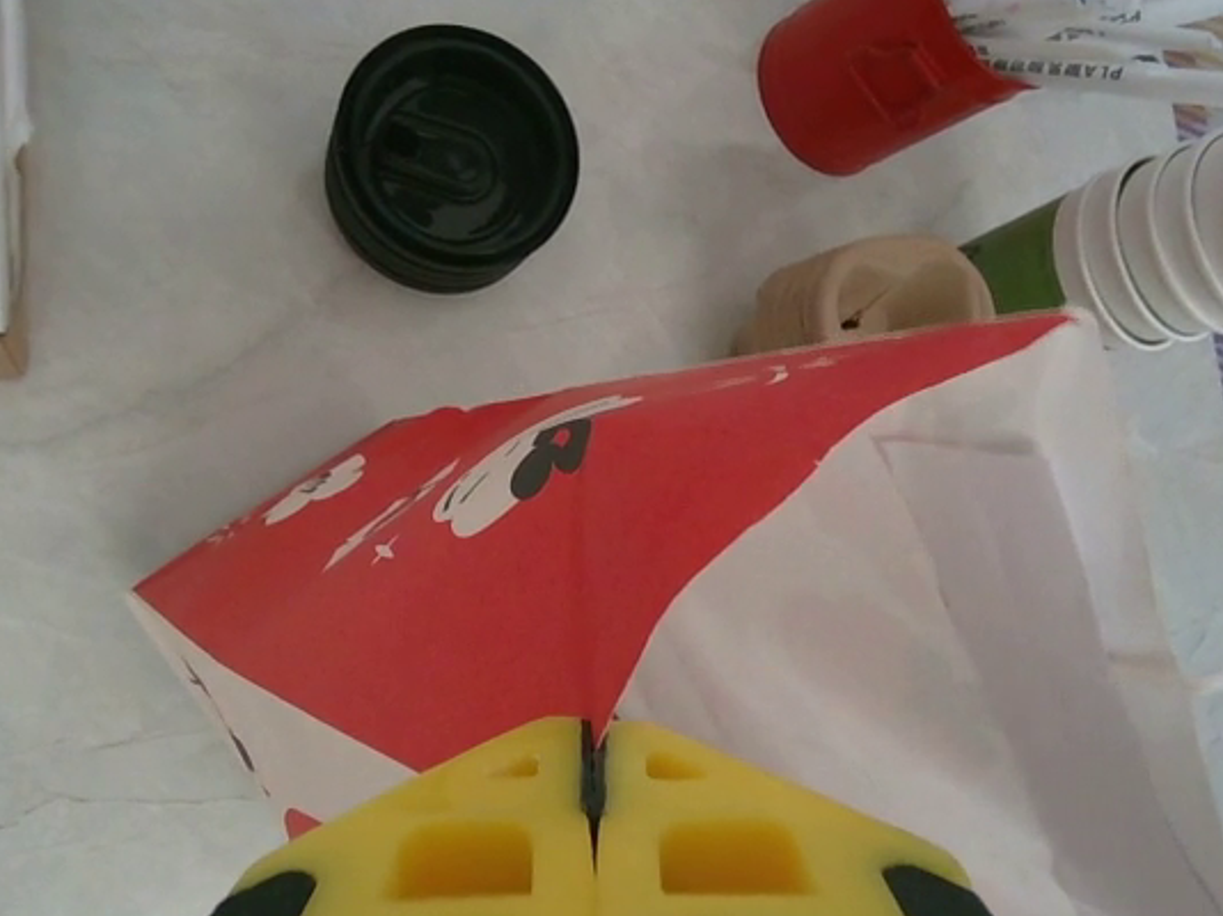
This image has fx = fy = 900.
[request] Write the position of the black lid relative to the camera as x, y, z, in cm, using the axes x right, y up, z forward.
[reply] -5.0, 10.7, 33.9
[request] Relative to the camera, where is the red straw cup? Axes are x right, y up, z forward; units are cm.
[reply] 12.8, 16.5, 41.0
